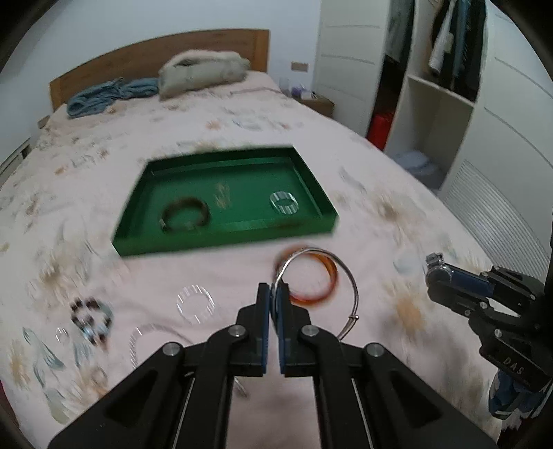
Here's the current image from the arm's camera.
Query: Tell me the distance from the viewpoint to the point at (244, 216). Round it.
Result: 30 centimetres
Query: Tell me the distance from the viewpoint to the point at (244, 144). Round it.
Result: 47 centimetres
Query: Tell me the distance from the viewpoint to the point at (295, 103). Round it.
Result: 86 centimetres
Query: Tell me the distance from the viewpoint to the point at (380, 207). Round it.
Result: 33 centimetres
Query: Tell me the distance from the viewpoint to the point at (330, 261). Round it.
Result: 25 centimetres
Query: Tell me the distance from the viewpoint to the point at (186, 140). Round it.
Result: 48 centimetres
